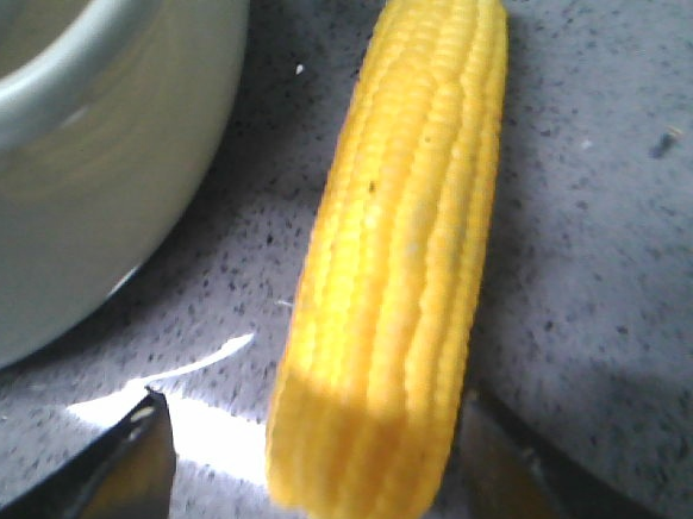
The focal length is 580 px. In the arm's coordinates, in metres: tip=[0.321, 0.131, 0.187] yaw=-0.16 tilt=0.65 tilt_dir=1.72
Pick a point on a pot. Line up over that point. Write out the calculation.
Pot: at (51, 179)
Spot straight below the gripper: (344, 430)
Gap right in the picture ~ -0.075 m
Gap up in the picture ~ 0.070 m
Picture right, in the arm's axes = (cos(yaw), sin(yaw)) = (cos(-0.16), sin(-0.16)) = (0.987, -0.159)
Picture up, in the arm's axes = (-sin(yaw), cos(yaw)) = (0.159, 0.987)
Move = gap right * picture right + gap up * picture up = -0.075 * (0.987, -0.159) + 0.070 * (0.159, 0.987) = (-0.063, 0.081) m
Target = tip + move = (0.321, 0.131) + (-0.063, 0.081) = (0.258, 0.212) m
Distance to move = sqrt((-0.063)**2 + 0.081**2) = 0.103 m
Lined up before the move (within 0.02 m)? 0.103 >= 0.02, so no
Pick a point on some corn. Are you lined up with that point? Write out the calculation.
Corn: at (395, 299)
Spot straight below the gripper: (344, 430)
Gap right in the picture ~ 0.015 m
Gap up in the picture ~ 0.031 m
Picture right, in the arm's axes = (cos(yaw), sin(yaw)) = (cos(-0.16), sin(-0.16)) = (0.987, -0.159)
Picture up, in the arm's axes = (-sin(yaw), cos(yaw)) = (0.159, 0.987)
Move = gap right * picture right + gap up * picture up = 0.015 * (0.987, -0.159) + 0.031 * (0.159, 0.987) = (0.020, 0.028) m
Target = tip + move = (0.321, 0.131) + (0.020, 0.028) = (0.341, 0.159) m
Distance to move = sqrt(0.020**2 + 0.028**2) = 0.034 m
Lined up (within 0.02 m)? 0.034 >= 0.02, so no
